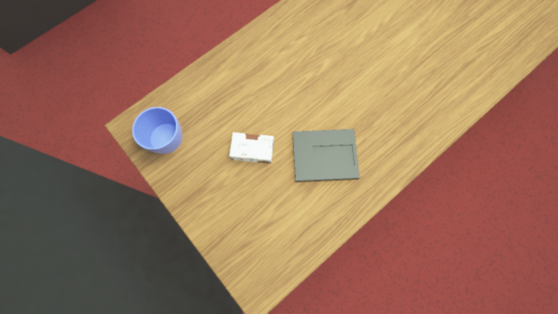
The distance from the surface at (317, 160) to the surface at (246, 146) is 17 cm.
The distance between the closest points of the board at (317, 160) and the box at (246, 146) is 5 cm.
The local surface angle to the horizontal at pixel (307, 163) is 0 deg.
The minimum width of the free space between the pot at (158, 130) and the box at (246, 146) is 12 cm.
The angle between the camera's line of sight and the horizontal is 74 deg.
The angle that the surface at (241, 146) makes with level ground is 0 deg.
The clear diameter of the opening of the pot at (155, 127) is 10 cm.
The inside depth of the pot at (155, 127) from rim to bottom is 7 cm.
